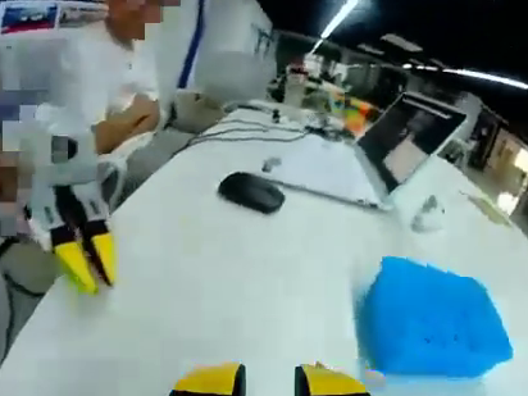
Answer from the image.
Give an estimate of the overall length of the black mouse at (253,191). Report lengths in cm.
9.5 centimeters.
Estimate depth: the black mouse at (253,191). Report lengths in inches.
14.9 inches.
